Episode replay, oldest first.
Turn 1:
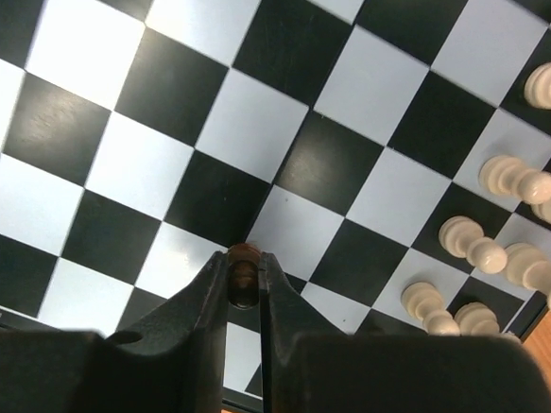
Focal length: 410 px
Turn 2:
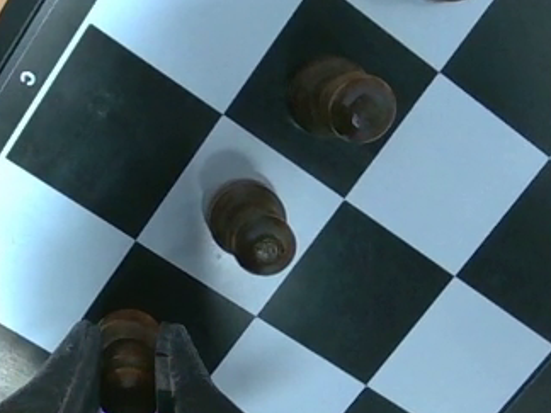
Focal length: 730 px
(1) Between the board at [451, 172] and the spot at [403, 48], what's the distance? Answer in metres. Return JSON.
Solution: {"estimate_m": 0.028}
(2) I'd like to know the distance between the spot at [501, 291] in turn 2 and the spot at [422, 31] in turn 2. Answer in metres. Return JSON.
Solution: {"estimate_m": 0.060}
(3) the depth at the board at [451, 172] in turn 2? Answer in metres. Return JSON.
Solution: {"estimate_m": 0.161}
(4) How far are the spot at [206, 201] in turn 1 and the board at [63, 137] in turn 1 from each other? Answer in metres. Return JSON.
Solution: {"estimate_m": 0.056}
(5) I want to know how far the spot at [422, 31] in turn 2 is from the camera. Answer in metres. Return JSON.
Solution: {"estimate_m": 0.153}
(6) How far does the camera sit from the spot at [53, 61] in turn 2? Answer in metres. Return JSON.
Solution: {"estimate_m": 0.139}
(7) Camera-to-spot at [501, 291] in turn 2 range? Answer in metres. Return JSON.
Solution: {"estimate_m": 0.171}
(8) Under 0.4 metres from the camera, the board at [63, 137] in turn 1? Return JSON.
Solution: {"estimate": true}
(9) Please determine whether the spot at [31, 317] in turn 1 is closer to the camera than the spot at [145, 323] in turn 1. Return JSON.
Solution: {"estimate": false}
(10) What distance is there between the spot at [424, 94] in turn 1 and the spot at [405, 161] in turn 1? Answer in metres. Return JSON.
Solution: {"estimate_m": 0.025}
